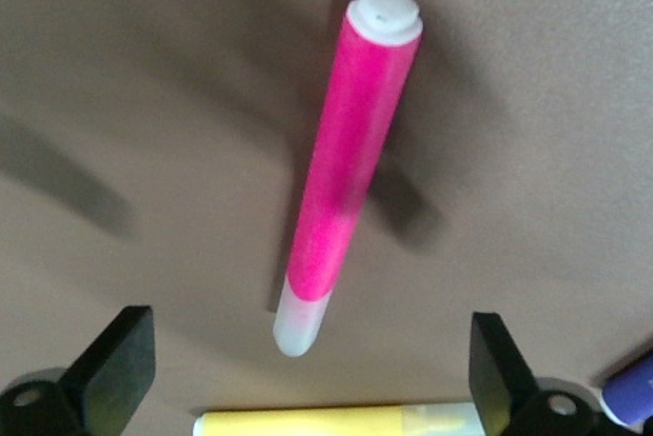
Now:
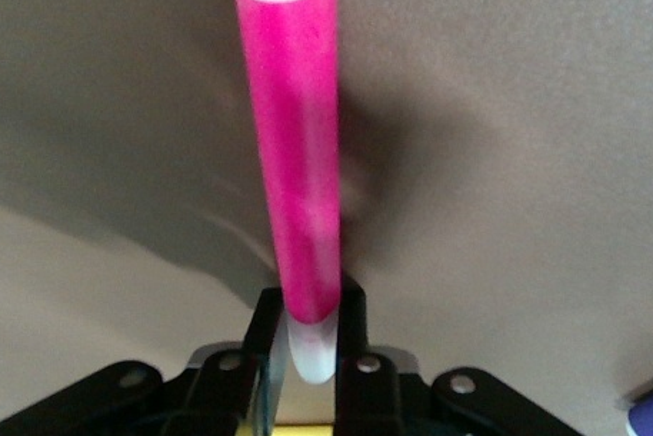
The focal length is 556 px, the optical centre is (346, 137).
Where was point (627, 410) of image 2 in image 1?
[601, 387]
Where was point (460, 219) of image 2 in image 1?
[460, 214]
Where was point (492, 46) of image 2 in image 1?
[489, 74]
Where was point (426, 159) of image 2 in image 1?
[434, 163]
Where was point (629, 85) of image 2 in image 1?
[597, 105]
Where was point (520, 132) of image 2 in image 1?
[511, 142]
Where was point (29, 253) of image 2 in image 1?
[82, 245]
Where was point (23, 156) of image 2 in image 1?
[92, 159]
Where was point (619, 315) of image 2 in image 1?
[593, 299]
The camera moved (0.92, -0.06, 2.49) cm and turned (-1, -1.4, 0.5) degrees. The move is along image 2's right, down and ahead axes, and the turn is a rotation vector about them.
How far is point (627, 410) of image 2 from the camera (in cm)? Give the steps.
In image 1: (601, 387)
Lens distortion: small
Corrected for the turn = (601, 387) rotated by (1, 1.4, -0.5) degrees = (618, 376)
Disparity in y = 376 − 410 = -34 px
Pixels from centre = 376 − 137 = 239 px
Depth = (focal length × move down − pixels from centre × move ahead) ÷ disparity = (556 × (-0.06) − 239 × 2.49) ÷ (-34) = (-33.36 − 595.11) ÷ (-34) = -628.47 ÷ (-34) = 18.5 cm
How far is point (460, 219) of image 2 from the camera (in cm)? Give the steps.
In image 1: (460, 214)
Lens distortion: small
Corrected for the turn = (460, 214) rotated by (1, 1.4, -0.5) degrees = (475, 203)
Disparity in y = 203 − 219 = -16 px
Pixels from centre = 203 − 137 = 66 px
Depth = (focal length × move down − pixels from centre × move ahead) ÷ disparity = (556 × (-0.06) − 66 × 2.49) ÷ (-16) = (-33.36 − 164.34) ÷ (-16) = -197.7 ÷ (-16) = 12.4 cm
